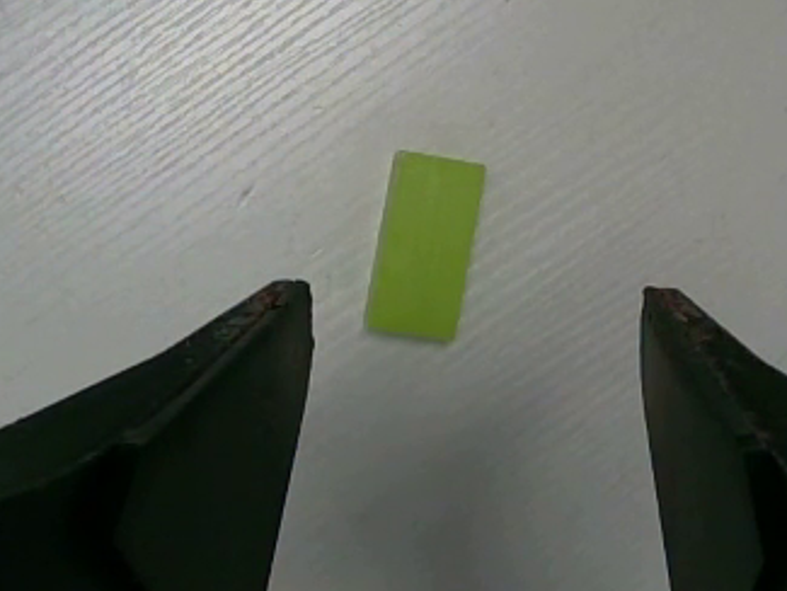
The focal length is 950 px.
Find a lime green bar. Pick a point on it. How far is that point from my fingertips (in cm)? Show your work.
Where the fingertips would meet: pixel (470, 307), depth ~ 14.9 cm
Lime green bar: pixel (424, 245), depth ~ 26.2 cm
Forward = object depth - fingertip depth = 26.2 - 14.9 = 11.3 cm
Right of the fingertips ~ -1.7 cm
Down from the fingertips ~ -0.4 cm
Straight-line distance = sqrt(forward**2 + right**2 + down**2) = sqrt(11.3**2 + (-1.7)**2 + (-0.4)**2) = 11.4 cm
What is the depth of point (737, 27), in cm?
29.2
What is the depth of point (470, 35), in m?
0.28
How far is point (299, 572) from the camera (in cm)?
26.4
